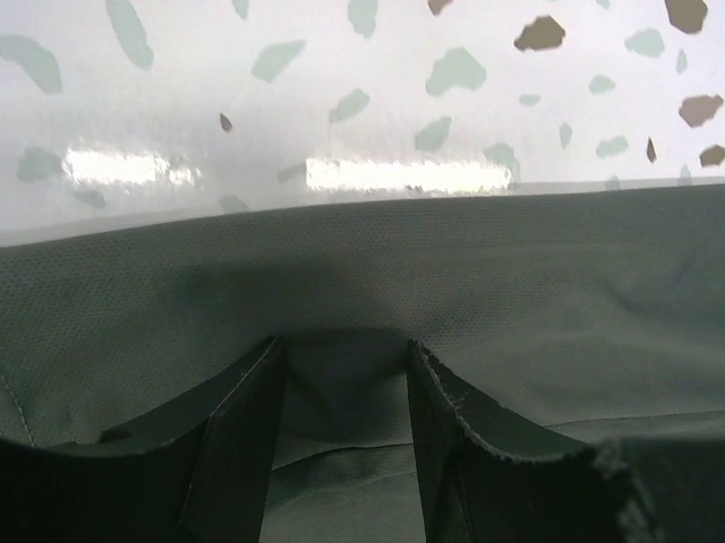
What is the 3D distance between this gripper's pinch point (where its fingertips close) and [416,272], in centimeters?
3.5

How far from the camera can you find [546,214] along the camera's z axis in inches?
6.30

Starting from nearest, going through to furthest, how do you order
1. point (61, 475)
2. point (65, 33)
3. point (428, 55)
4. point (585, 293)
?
point (61, 475) < point (65, 33) < point (428, 55) < point (585, 293)

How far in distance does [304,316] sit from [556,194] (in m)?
0.104

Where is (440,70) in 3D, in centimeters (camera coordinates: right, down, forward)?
(2.4, -6.9, 14.7)

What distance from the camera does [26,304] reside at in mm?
124

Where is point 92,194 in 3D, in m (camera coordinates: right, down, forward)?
(-0.083, -0.024, 0.131)

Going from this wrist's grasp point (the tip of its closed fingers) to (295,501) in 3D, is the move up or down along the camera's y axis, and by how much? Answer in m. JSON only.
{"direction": "down", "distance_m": 0.059}

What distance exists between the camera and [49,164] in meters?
0.127

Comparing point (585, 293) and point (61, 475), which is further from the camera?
point (585, 293)

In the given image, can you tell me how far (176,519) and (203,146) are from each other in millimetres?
107

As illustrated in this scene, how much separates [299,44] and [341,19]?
0.016 meters

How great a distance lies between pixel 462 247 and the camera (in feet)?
0.503

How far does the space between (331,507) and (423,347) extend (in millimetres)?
79

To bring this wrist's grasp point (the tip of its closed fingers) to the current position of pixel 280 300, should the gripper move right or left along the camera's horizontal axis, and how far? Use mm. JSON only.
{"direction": "left", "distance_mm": 21}

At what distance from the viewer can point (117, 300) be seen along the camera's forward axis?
131 mm

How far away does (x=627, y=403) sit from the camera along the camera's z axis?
0.601 ft

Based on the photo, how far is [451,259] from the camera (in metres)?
0.153

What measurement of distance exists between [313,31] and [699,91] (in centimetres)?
15.2

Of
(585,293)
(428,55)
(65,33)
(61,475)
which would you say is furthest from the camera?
(585,293)

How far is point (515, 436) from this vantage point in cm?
7.1

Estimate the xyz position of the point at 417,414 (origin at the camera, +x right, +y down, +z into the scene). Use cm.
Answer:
(1.3, 3.7, 11.6)

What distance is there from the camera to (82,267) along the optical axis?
0.127 meters

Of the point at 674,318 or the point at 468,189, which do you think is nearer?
the point at 468,189

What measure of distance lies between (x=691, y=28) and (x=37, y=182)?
232mm

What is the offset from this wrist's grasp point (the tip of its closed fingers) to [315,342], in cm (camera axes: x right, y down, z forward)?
(-1.0, -0.1, 0.3)

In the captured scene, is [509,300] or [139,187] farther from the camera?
[509,300]
